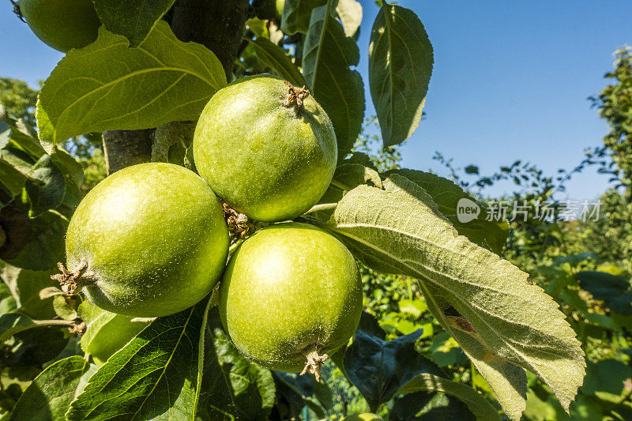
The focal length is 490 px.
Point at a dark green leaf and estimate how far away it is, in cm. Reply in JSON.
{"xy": [122, 80], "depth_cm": 17.8}
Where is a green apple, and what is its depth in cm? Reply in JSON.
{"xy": [147, 242], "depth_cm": 14.0}
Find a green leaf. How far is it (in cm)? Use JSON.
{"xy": [464, 291], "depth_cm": 15.0}
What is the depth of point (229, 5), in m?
0.213
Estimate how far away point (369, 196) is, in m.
0.157
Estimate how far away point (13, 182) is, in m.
0.263
